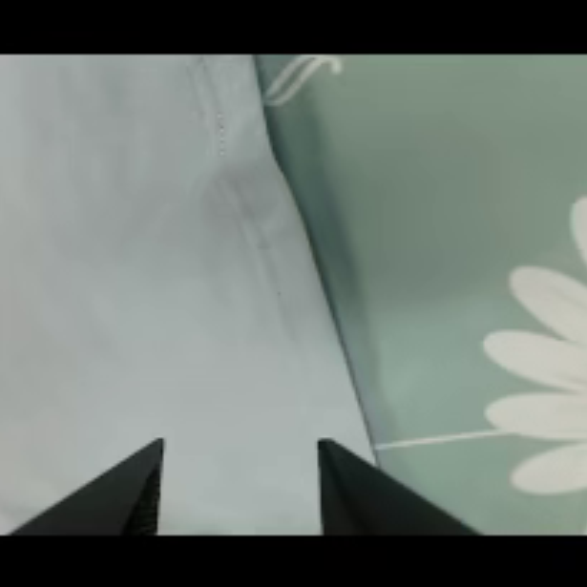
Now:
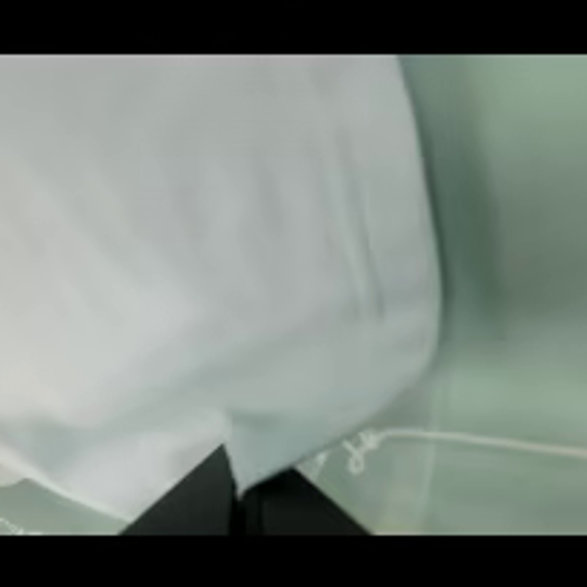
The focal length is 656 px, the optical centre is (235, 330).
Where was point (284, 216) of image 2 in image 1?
[229, 294]
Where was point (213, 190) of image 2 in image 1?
[176, 283]
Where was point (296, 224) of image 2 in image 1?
[238, 299]
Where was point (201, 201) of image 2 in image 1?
[168, 293]
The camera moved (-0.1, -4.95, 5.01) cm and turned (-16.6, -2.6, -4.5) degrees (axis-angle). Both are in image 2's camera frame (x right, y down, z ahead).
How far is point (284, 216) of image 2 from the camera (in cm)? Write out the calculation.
Same point in image 1: (229, 294)
Lens distortion: small
Without the rotation = (229, 294) rotated by (16.6, 2.6, 4.5) degrees = (270, 95)
Parallax in y = 95 - 216 = -121 px
Pixels from centre = 95 - 330 = -235 px
Depth = (focal length × move down - pixels from centre × move ahead) / parallax = (656 × (-4.95) - (-235) × 5.01) / (-121) = (-3247.2 - (-1177.35)) / (-121) = -2069.85 / (-121) = 17.1 cm
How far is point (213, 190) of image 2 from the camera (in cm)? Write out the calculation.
Same point in image 1: (176, 283)
Lens distortion: small
Without the rotation = (176, 283) rotated by (16.6, 2.6, 4.5) degrees = (215, 79)
Parallax in y = 79 - 190 = -111 px
Pixels from centre = 79 - 330 = -251 px
Depth = (focal length × move down - pixels from centre × move ahead) / parallax = (656 × (-4.95) - (-251) × 5.01) / (-111) = (-3247.2 - (-1257.51)) / (-111) = -1989.69 / (-111) = 17.9 cm
